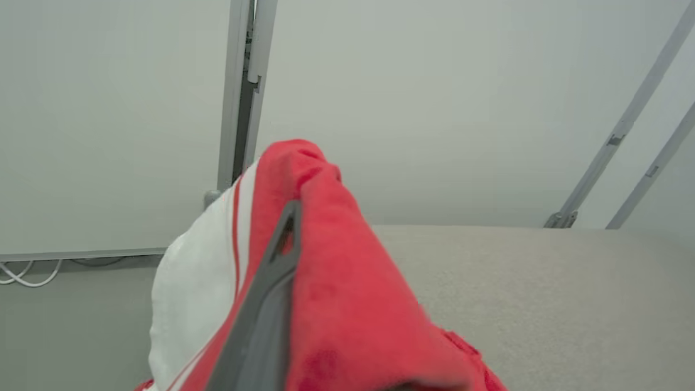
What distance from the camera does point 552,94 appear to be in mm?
940

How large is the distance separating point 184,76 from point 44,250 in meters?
0.495

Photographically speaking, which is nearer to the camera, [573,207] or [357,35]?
[357,35]

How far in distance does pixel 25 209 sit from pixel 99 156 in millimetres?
190

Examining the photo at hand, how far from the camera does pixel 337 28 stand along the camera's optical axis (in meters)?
0.656

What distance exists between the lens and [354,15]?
65.3 cm

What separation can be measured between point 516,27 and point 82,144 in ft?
3.047

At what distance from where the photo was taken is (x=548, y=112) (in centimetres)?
97.5

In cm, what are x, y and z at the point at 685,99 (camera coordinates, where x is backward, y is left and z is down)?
(-95.8, -89.9, -25.5)

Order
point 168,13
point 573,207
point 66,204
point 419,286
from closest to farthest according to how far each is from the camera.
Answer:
point 419,286 → point 168,13 → point 66,204 → point 573,207

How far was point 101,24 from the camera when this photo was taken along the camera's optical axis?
51.1 cm

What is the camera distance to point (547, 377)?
38.5cm

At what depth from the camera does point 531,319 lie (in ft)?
1.513

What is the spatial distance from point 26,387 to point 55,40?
1.954 ft

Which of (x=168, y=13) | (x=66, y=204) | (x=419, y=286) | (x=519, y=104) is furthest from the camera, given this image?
(x=519, y=104)

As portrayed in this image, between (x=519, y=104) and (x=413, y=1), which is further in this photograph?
(x=519, y=104)

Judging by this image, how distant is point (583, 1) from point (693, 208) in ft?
1.934

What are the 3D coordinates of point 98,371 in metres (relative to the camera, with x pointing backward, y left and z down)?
(-0.593, 0.464, 0.330)

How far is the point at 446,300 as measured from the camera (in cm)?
45.1

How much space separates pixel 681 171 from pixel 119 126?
1.362 metres

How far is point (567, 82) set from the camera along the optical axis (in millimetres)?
932

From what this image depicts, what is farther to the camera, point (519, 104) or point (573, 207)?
point (573, 207)

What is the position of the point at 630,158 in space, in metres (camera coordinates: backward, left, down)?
(-1.087, -0.844, -0.112)
